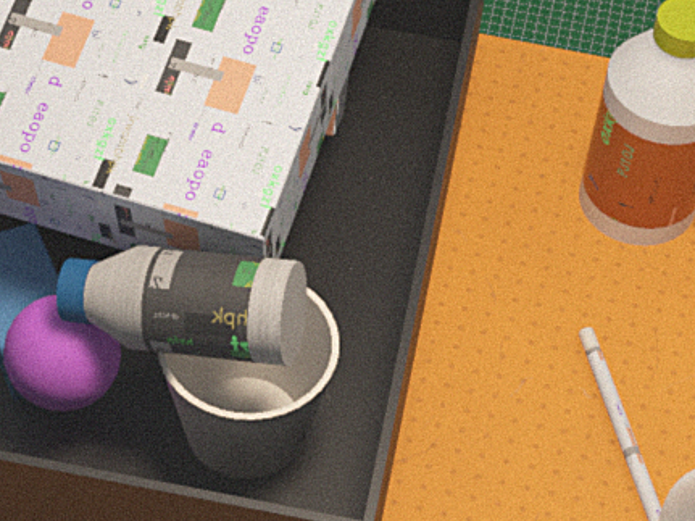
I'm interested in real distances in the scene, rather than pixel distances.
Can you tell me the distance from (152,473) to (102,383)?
62mm

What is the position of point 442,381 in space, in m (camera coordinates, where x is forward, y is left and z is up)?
(1.034, -0.049, -0.062)

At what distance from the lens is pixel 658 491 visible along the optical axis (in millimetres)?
1002

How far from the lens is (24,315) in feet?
3.123

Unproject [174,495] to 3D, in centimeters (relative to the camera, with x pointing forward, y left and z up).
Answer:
(85.0, 7.4, -10.0)

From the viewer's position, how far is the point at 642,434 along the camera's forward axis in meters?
1.021

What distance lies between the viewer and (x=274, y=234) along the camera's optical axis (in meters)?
0.939

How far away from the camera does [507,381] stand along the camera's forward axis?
3.399ft

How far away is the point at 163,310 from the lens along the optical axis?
902mm

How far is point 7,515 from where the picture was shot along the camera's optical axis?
0.892 m

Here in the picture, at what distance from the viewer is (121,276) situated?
35.78 inches

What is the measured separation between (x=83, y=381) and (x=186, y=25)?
17.7 cm
